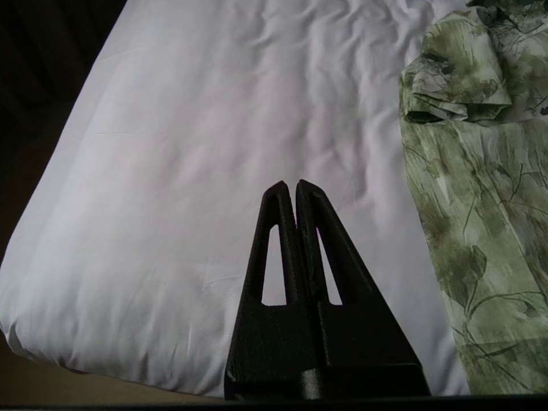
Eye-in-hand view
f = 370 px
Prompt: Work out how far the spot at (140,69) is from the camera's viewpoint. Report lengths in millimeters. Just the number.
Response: 453

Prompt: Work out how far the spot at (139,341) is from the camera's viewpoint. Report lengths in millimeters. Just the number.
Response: 284

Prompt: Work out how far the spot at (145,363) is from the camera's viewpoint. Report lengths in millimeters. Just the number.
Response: 283

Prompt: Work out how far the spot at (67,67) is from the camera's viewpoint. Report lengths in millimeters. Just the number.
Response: 1407

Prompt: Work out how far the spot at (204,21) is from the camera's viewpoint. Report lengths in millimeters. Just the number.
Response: 532

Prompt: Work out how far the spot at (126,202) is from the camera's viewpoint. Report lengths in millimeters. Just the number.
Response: 348

